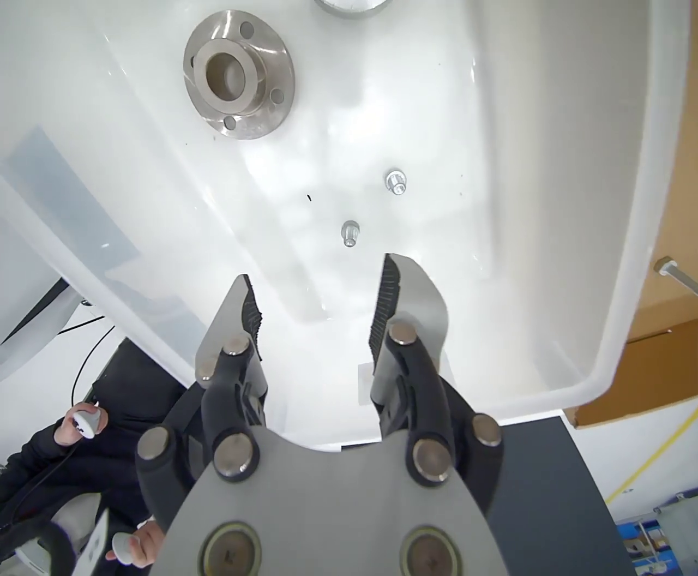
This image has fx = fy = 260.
Question: Determine whether the small silver bolt at (351,233) is located at a distance greater than 100 mm from the camera. Answer yes or no.
Answer: yes

Question: Which is the more distant of the surface at (188,292) and the surface at (280,101)?
Answer: the surface at (188,292)

Question: Camera-to-surface at (489,240) range?
Answer: 179 mm

Question: Find the real distance, not the image one, between the small silver bolt at (351,233) and the surface at (530,154).
Answer: 117 mm

